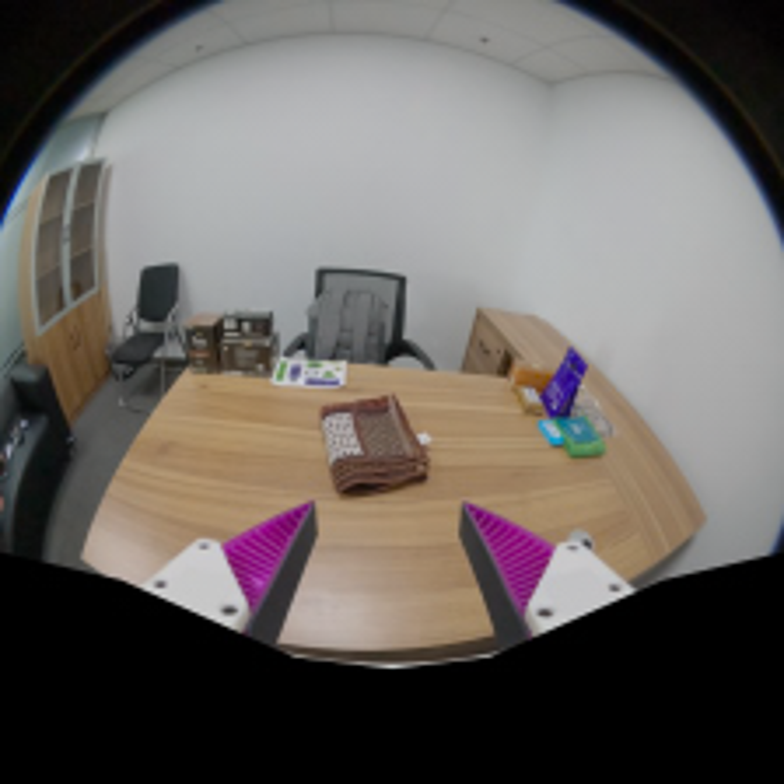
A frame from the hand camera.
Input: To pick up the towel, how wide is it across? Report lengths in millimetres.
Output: ~167 millimetres
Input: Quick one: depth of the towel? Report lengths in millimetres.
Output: ~556 millimetres
